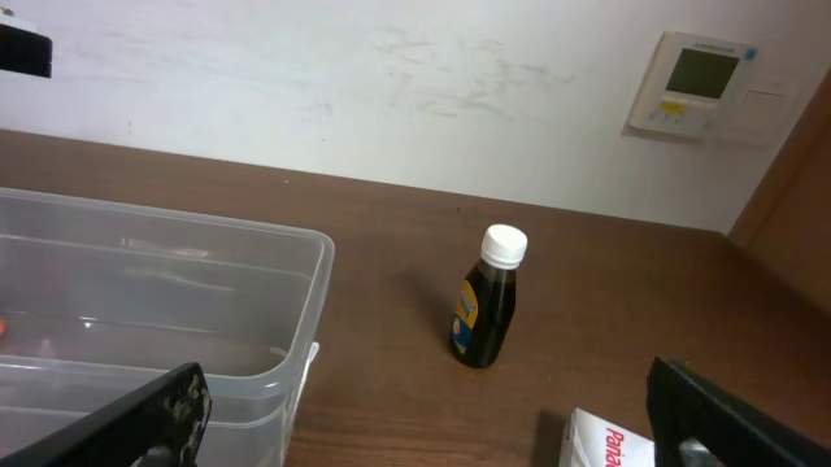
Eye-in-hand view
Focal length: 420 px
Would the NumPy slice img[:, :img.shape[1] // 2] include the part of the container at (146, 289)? yes
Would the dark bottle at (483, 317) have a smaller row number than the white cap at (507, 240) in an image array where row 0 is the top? no
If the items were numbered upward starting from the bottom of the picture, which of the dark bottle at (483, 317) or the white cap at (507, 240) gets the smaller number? the dark bottle
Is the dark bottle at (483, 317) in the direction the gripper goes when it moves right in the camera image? yes
